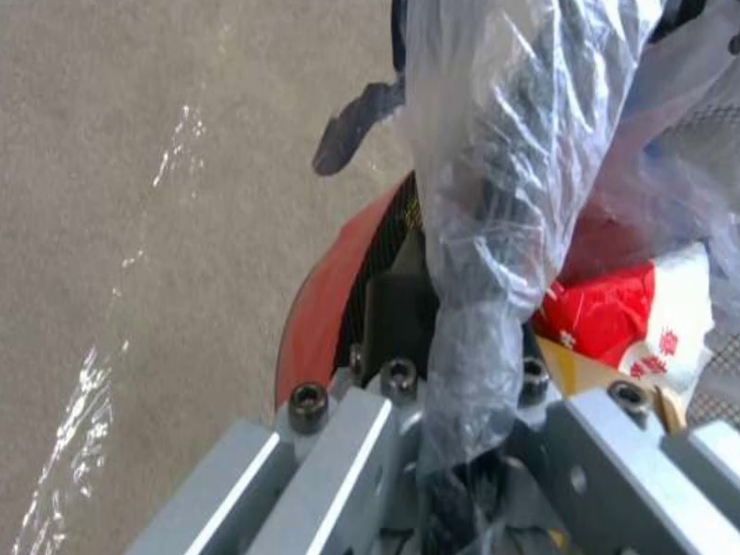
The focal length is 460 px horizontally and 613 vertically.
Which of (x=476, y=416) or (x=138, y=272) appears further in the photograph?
(x=138, y=272)

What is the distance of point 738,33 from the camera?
13.1cm

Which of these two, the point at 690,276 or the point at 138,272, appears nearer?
the point at 690,276

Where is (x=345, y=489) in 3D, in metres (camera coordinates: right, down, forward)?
(-0.004, 0.025, 0.071)

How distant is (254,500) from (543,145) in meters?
0.071

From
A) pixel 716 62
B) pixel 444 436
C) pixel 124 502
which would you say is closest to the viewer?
pixel 444 436

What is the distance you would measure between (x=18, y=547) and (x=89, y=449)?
66 mm

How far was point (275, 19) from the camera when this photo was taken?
0.642 meters

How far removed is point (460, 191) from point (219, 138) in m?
0.510

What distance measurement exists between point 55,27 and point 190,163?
0.526ft

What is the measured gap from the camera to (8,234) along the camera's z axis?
0.411 meters

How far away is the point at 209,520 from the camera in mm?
68

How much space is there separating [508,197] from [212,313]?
45.1cm

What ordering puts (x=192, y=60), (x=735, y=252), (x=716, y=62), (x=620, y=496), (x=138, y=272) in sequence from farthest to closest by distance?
(x=192, y=60)
(x=138, y=272)
(x=735, y=252)
(x=716, y=62)
(x=620, y=496)

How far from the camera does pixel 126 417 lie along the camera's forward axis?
1.396ft

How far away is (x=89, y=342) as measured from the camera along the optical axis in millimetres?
424

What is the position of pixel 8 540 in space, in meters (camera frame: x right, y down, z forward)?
(-0.276, 0.151, 0.363)

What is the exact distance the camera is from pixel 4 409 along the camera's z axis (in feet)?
1.249

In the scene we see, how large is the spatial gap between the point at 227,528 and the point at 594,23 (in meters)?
0.095

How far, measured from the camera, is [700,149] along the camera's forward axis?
157 millimetres

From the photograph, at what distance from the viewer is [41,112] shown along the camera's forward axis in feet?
1.476

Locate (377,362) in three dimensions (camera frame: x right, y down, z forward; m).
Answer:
(0.002, 0.015, 0.111)
